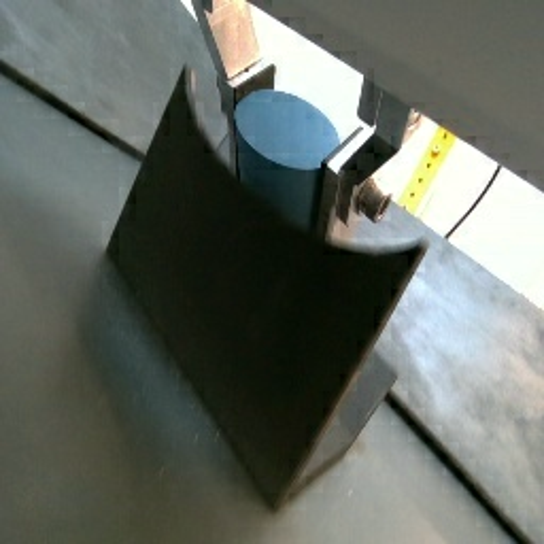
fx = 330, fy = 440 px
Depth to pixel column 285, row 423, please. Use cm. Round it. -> 11 centimetres
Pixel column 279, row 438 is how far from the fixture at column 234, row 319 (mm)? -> 34 millimetres
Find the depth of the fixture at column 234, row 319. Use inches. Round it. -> 5 inches
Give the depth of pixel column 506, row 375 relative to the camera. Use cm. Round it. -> 31 centimetres
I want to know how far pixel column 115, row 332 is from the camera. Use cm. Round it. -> 12 centimetres
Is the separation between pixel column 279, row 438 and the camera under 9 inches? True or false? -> true
